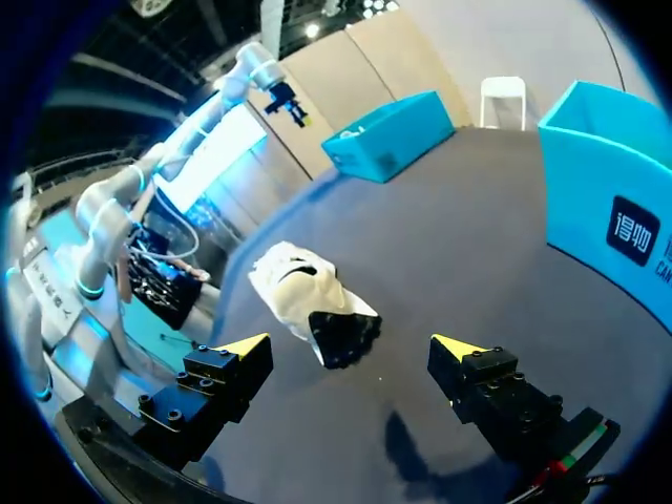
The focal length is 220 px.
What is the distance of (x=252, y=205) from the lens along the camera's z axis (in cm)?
205.5

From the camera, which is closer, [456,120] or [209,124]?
[209,124]

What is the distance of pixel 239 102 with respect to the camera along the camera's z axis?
57.3cm

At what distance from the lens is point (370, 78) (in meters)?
1.884

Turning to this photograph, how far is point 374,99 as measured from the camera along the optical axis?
2029mm

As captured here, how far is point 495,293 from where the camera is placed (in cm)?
19.6

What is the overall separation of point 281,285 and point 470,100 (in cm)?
230.2

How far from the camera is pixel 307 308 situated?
20.7 centimetres

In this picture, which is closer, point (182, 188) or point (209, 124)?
point (209, 124)

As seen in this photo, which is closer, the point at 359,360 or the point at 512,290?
the point at 512,290

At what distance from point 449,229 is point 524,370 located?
220mm

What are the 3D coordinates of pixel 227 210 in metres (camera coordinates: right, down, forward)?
(-1.303, -0.505, 2.038)

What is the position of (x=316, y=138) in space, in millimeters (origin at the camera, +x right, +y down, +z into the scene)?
(-345, -1211, 1978)

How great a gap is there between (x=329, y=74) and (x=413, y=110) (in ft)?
6.996

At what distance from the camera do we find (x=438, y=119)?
49.0 centimetres

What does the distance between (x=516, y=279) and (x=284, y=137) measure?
83.54 inches

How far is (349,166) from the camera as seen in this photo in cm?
65.4

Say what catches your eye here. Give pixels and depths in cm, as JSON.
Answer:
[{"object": "shoe", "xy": [310, 299], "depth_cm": 20.8}]
